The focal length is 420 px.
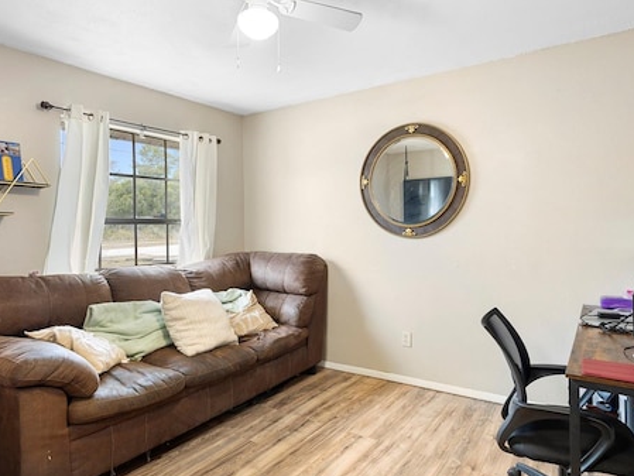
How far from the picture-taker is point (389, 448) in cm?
243

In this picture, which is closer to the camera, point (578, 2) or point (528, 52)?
point (578, 2)

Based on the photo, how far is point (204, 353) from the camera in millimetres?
2718

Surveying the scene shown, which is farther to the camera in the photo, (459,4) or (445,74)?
(445,74)

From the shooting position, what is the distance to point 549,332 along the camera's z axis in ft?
8.94

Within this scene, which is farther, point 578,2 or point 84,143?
point 84,143

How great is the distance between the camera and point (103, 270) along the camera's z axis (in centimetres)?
321

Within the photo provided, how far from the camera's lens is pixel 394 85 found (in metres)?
3.34

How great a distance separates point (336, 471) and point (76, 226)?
2319 millimetres

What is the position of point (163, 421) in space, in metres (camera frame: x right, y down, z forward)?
(-0.85, 1.01, 2.37)

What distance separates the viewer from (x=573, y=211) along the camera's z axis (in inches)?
103

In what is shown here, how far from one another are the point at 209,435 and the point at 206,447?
133 mm

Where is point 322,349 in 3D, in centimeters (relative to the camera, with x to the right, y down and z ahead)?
(6, 100, 378)

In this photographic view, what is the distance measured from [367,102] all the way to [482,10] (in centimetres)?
138

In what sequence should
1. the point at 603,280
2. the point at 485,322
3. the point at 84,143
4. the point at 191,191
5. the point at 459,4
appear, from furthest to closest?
1. the point at 191,191
2. the point at 84,143
3. the point at 603,280
4. the point at 459,4
5. the point at 485,322

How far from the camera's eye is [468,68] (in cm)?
300

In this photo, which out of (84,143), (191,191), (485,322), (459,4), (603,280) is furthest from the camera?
(191,191)

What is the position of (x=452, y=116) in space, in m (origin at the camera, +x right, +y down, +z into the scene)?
(1.02, -0.91, 3.08)

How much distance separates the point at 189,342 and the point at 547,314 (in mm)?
2355

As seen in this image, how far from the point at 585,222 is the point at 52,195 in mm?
3518

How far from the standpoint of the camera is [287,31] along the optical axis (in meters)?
2.47

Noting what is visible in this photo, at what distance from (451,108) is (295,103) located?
1491 mm

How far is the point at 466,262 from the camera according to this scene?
10.0ft
